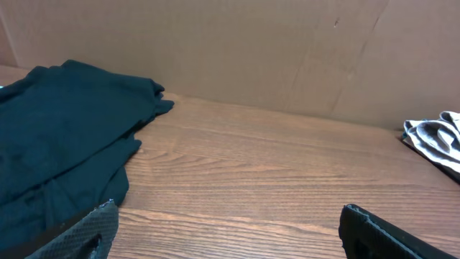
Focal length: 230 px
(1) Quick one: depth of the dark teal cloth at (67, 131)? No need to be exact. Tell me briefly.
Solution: The dark teal cloth at (67, 131) is at a depth of 33 centimeters.
